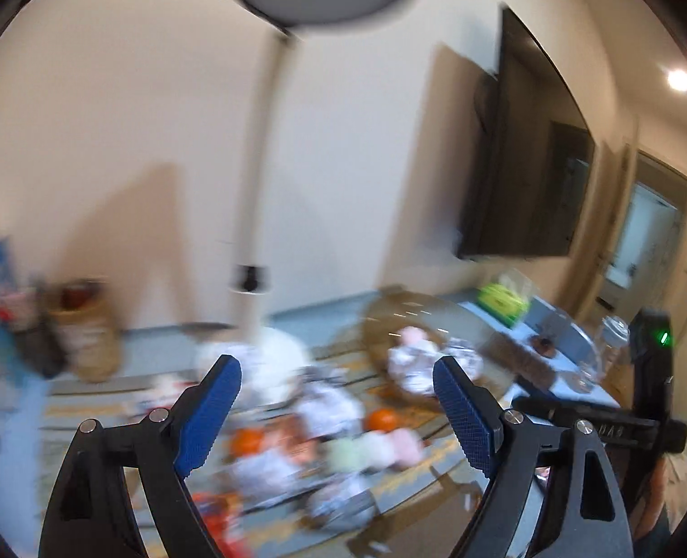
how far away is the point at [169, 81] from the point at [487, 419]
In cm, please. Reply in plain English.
The point at [169, 81] lies at a distance from the point at [487, 419] of about 39.0 cm.
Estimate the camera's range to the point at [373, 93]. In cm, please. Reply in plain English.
The photo places the point at [373, 93] at a depth of 33.6 cm.
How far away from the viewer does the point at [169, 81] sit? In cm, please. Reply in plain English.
The point at [169, 81] sits 21.2 cm from the camera.
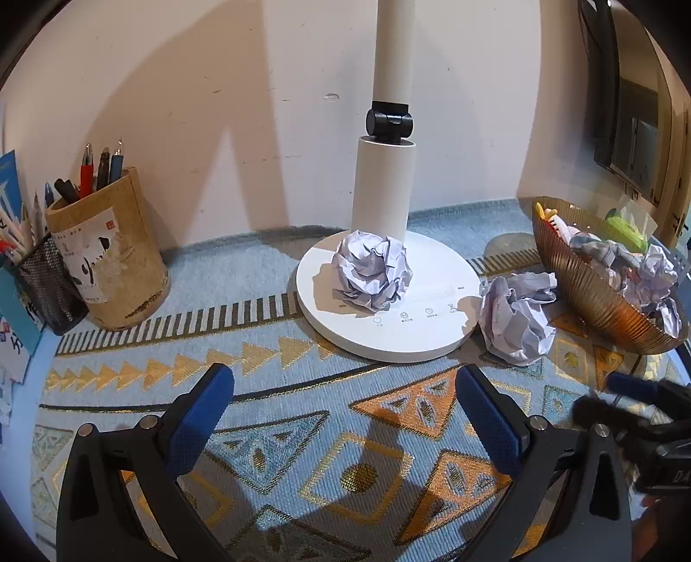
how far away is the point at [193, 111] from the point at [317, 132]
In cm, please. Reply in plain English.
The point at [193, 111] lies at a distance from the point at [317, 132] of about 11.4 cm.
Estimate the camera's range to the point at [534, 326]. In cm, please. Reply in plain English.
The photo places the point at [534, 326] at a depth of 13.4 cm.
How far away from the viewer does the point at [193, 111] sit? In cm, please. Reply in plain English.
The point at [193, 111] sits 16.1 cm from the camera.
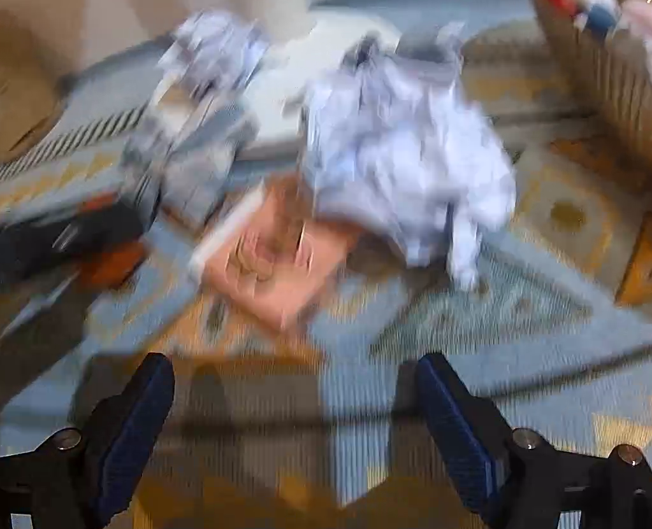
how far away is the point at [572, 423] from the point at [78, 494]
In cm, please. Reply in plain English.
The point at [572, 423] lies at a distance from the point at [78, 494] of about 14.5 cm.
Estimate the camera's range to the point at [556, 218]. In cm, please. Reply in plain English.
The photo places the point at [556, 218] at a depth of 15.1 cm.
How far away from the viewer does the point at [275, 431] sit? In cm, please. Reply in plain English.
The point at [275, 431] sits 12.5 cm from the camera.
